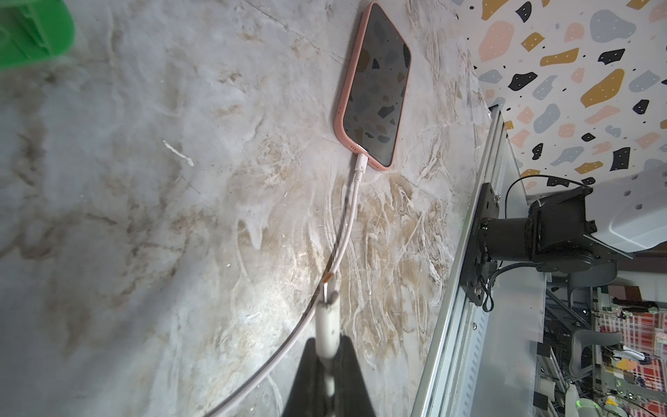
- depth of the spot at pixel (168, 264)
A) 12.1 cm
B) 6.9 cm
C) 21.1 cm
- A
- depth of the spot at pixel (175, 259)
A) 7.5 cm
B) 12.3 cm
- B
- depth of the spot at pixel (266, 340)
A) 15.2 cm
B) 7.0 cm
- A
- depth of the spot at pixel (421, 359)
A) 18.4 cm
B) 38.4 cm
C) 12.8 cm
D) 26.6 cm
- D
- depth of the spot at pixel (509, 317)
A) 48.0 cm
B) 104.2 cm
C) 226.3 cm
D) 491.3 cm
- A
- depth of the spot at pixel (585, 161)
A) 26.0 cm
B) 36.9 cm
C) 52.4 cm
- C
